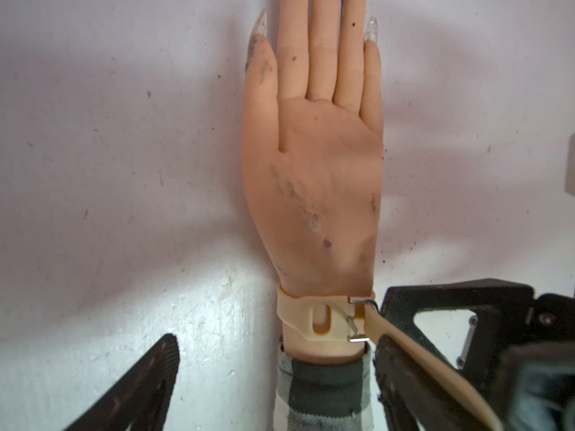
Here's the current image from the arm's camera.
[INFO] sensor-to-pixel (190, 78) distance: 0.113 meters
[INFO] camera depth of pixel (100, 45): 0.095 meters
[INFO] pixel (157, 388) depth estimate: 0.079 meters
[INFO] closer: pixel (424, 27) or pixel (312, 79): pixel (312, 79)
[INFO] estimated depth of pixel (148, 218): 0.112 meters
